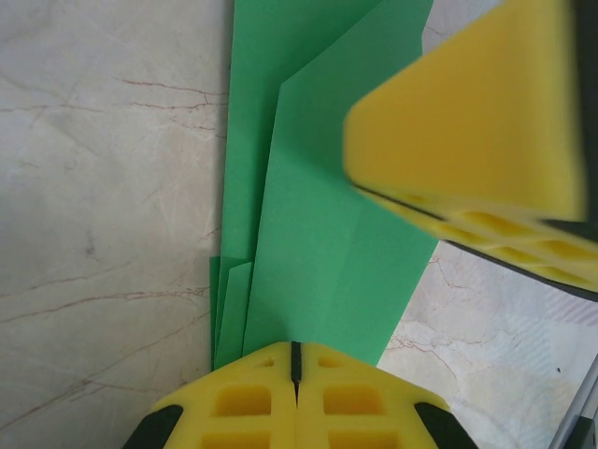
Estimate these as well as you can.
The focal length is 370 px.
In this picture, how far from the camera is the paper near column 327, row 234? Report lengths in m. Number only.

0.103

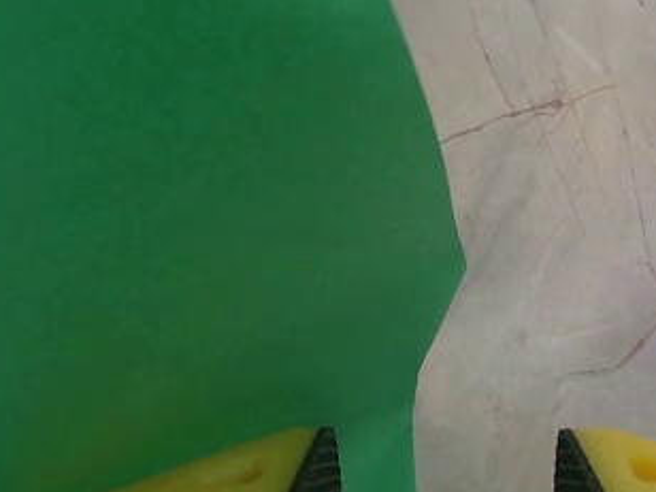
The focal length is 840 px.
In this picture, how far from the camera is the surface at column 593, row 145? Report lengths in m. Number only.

0.121

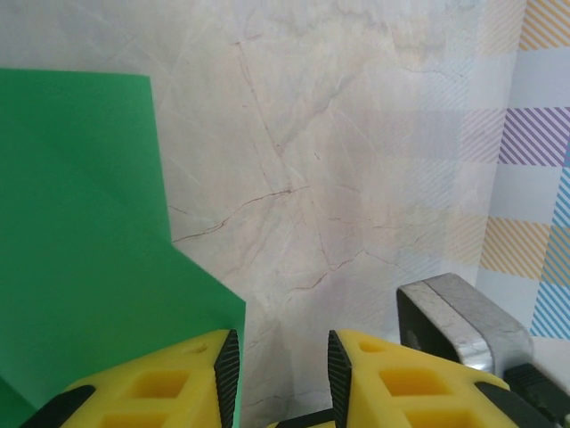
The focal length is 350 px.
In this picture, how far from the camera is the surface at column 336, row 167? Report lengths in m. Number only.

0.168

